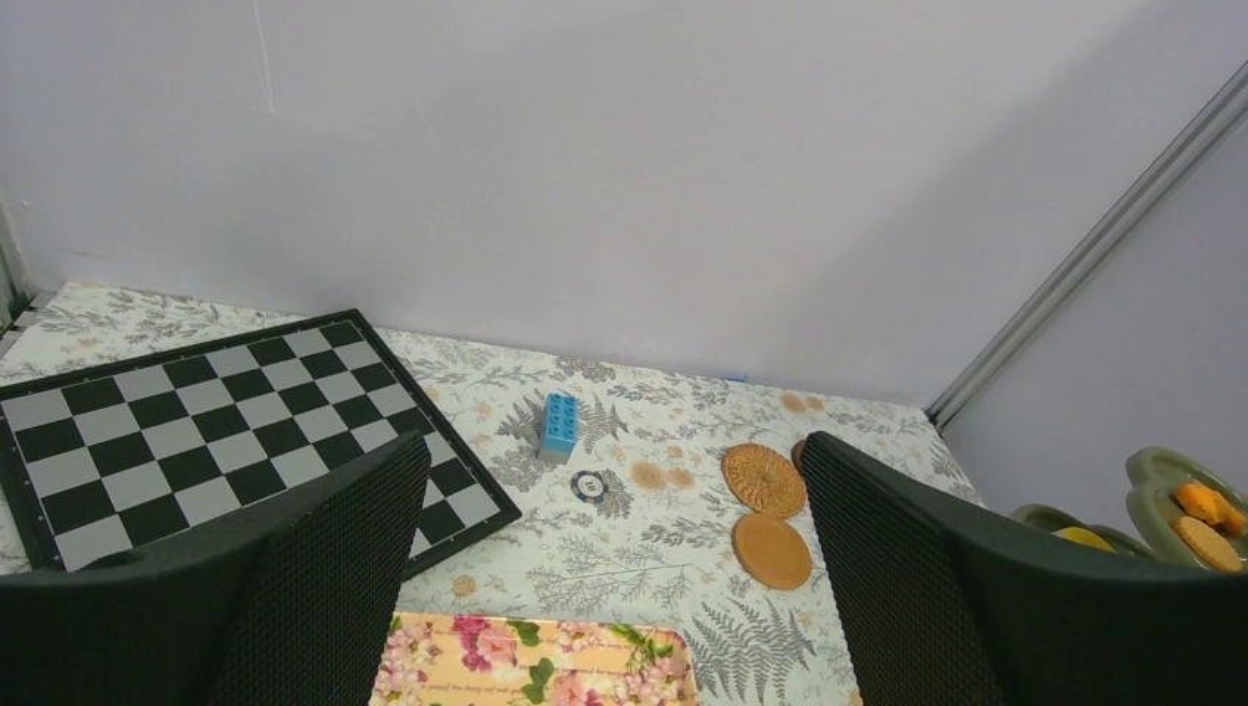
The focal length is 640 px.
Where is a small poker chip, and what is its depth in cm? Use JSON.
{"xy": [590, 489], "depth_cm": 65.4}
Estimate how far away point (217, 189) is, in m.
0.59
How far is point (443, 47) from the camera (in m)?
0.54
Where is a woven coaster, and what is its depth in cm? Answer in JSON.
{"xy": [764, 478], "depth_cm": 74.9}
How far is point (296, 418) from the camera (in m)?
0.57
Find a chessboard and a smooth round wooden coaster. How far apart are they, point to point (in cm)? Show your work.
Chessboard: pixel (158, 440), depth: about 51.3 cm
Smooth round wooden coaster: pixel (773, 555), depth: about 66.6 cm
Difference across the image: about 55.7 cm
Depth difference = 66.6 - 51.3 = 15.3 cm
Straight-line distance = sqrt(difference across the image^2 + depth difference^2) = sqrt(55.7^2 + 15.3^2) = 57.8 cm
